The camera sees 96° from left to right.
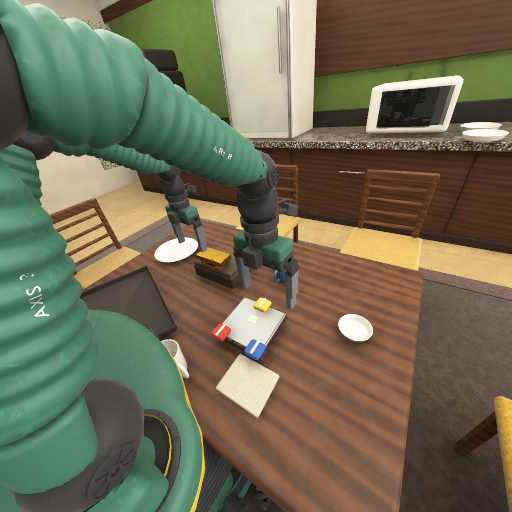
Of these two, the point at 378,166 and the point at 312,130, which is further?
the point at 312,130

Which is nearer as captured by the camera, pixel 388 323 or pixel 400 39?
pixel 388 323

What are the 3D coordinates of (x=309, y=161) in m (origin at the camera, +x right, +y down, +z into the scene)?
(0.594, -1.049, 2.555)

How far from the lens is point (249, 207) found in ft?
1.242

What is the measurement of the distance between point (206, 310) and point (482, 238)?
8.467ft

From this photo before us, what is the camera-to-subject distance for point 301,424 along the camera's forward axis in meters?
0.556

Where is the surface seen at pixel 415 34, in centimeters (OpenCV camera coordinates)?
(152.2, -211.3, 219.7)

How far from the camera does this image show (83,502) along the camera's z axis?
7.74 inches

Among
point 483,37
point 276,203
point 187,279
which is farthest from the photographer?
point 483,37

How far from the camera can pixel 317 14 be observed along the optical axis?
8.161 ft

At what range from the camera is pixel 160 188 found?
4337 millimetres

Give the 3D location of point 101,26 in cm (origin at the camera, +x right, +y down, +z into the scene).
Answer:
(-271.0, -402.5, 403.9)

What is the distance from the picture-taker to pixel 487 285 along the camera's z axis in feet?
5.741

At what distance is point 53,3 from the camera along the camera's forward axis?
11.481ft

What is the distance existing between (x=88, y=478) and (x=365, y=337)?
27.76 inches

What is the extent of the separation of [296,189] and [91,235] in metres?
2.983

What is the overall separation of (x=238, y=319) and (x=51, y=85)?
2.399ft

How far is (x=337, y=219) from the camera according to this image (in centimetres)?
272.1

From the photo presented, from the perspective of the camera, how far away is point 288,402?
597 mm

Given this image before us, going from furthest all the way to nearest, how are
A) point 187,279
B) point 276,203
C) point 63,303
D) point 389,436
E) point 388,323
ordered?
point 187,279 → point 388,323 → point 389,436 → point 276,203 → point 63,303

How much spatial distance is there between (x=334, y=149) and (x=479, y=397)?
86.07 inches

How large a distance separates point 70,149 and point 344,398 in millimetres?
841

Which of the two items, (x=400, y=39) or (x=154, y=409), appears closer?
(x=154, y=409)
